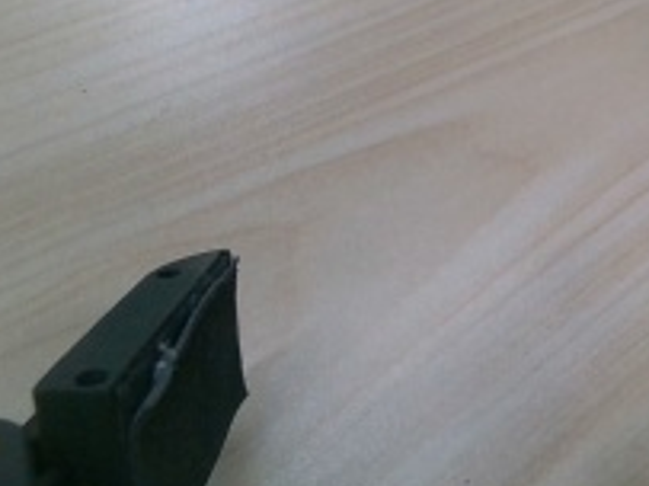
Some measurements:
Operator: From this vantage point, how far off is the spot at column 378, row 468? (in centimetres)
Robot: About 11.5cm from the camera.
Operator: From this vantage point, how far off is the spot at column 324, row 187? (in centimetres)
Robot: About 14.4cm from the camera.
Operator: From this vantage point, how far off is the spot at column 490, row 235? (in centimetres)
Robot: About 13.9cm from the camera.
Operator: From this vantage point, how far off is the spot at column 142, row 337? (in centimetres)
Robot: About 7.7cm from the camera.
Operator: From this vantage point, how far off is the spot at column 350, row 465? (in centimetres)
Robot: About 11.6cm from the camera.
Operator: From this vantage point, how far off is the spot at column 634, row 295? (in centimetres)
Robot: About 13.2cm from the camera.
